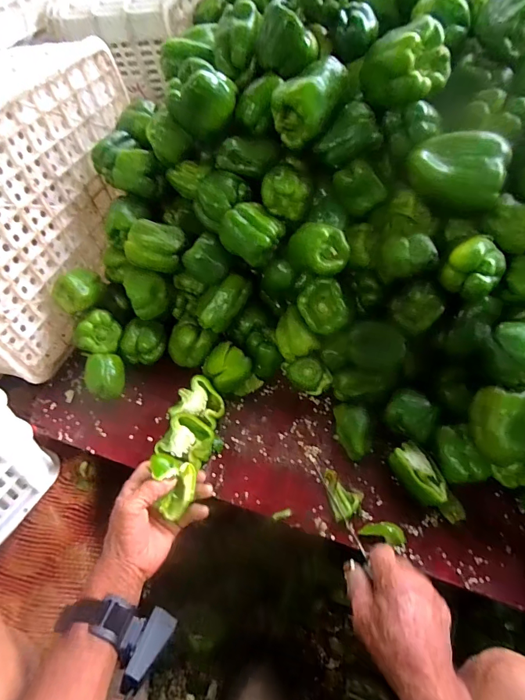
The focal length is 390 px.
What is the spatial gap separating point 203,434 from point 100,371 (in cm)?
18.3

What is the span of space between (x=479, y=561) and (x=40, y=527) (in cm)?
62.6

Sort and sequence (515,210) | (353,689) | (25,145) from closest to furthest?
(515,210)
(25,145)
(353,689)

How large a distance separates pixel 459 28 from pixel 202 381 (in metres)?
0.607

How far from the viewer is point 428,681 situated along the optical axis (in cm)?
31.5

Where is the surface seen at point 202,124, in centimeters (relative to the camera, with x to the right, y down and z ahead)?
(-8.5, -32.1, 56.8)

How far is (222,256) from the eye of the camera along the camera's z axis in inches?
23.09

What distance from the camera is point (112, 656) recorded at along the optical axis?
0.351 m

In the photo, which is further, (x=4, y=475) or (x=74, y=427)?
(x=74, y=427)

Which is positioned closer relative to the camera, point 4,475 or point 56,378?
point 4,475

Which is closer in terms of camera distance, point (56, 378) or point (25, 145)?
point (25, 145)

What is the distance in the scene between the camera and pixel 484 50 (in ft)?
1.729

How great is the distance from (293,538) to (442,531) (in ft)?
0.970

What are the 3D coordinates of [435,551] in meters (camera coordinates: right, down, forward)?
(0.232, 0.269, 0.517)

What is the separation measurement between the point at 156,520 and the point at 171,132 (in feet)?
1.737

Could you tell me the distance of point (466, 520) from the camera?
0.538 metres

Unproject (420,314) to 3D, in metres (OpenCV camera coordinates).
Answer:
(0.219, -0.049, 0.541)

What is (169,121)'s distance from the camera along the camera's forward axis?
1.882ft

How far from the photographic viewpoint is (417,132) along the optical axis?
50.7 cm

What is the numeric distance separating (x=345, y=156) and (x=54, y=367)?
0.550m

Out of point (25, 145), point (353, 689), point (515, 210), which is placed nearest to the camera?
point (515, 210)

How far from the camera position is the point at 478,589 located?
19.47 inches

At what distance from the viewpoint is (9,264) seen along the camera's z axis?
1.817ft
